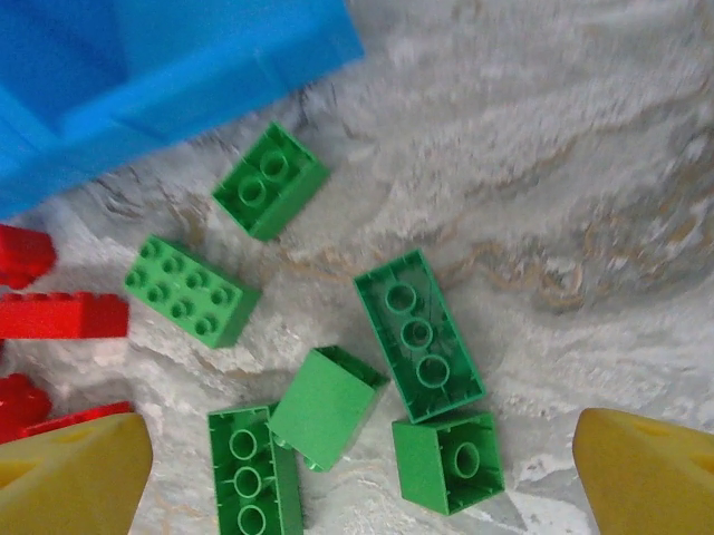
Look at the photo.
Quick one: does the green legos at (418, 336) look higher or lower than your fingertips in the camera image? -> The green legos at (418, 336) is higher in the camera image.
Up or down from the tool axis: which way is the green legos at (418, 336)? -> Go down.
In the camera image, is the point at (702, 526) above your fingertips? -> No.
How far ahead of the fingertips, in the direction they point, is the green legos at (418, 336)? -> 9.3 centimeters along the approach axis.
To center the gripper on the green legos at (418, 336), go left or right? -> Right, no doubt.
